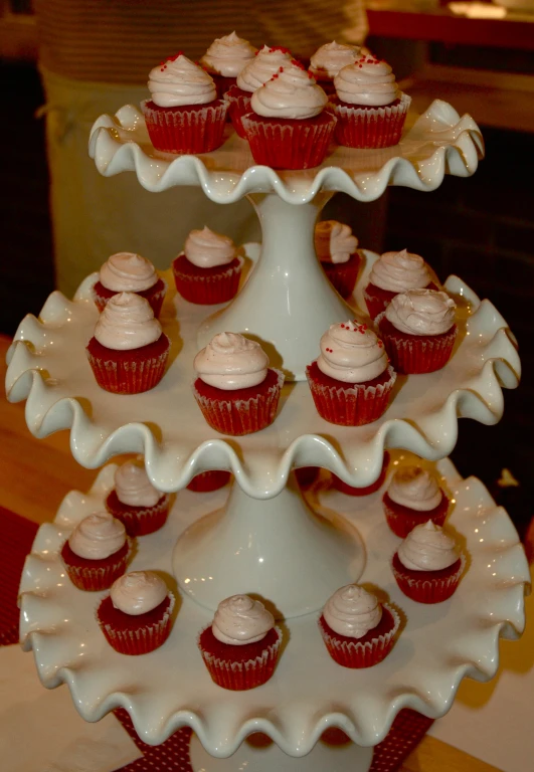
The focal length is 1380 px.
Prompt: Please tell me how long the red cupcake liner seen at [289, 140] is. (in metres) Leave out the unit.
Response: 0.055

Prompt: Figure out the length of the white frosting swirl seen at [290, 94]. (in metres) Leave out the unit.
Response: 0.047

Prompt: Exceeds 0.1 m in width: the cupcake seen at [289, 121]? (yes/no)
Response: No.

Prompt: How wide is the red velvet cupcake seen at [350, 376] from the gripper's point of view, in metres? Leave out the unit.
Response: 0.059

Prompt: How far away does the red cupcake liner seen at [289, 140] sit from the point where this was shot, in metres? Leave out the unit.
Response: 0.882

